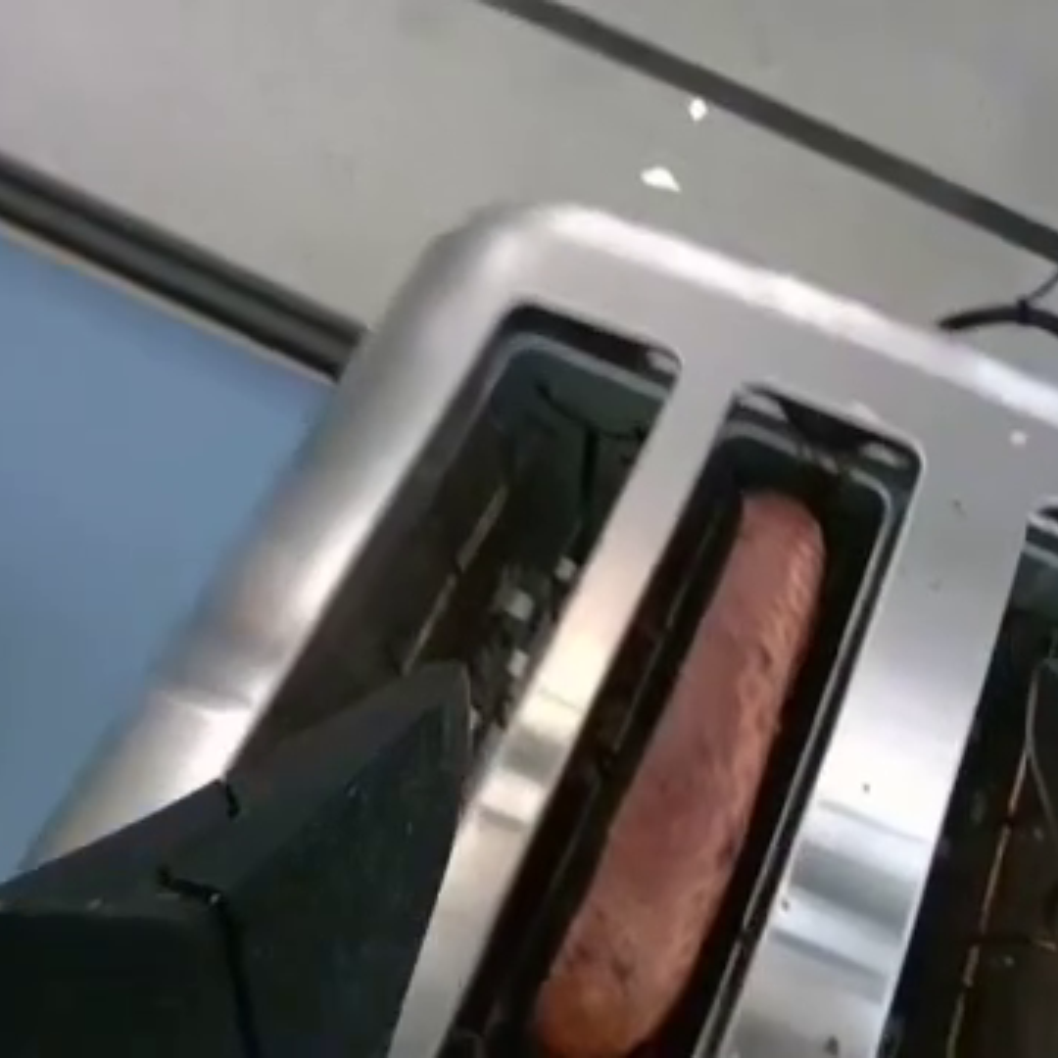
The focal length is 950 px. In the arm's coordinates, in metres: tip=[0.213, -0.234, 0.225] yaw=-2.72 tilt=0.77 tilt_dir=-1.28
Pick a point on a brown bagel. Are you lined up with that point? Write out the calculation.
Brown bagel: at (703, 747)
Spot straight below the gripper: (688, 756)
Gap right in the picture ≈ 0.003 m
Gap up in the picture ≈ 0.001 m
Picture right, in the arm's axes = (cos(yaw), sin(yaw)) = (cos(-2.72), sin(-2.72)) = (-0.912, -0.409)
Picture up, in the arm's axes = (-sin(yaw), cos(yaw)) = (0.409, -0.912)
Move = gap right × picture right + gap up × picture up = 0.003 × (-0.912, -0.409) + 0.001 × (0.409, -0.912) = (-0.002, -0.002) m
Target = tip + move = (0.213, -0.234) + (-0.002, -0.002) = (0.211, -0.236) m
Length of the move = √((-0.002)² + (-0.002)²) = 0.003 m
Lined up (within 0.02 m)? 0.003 < 0.02, so yes
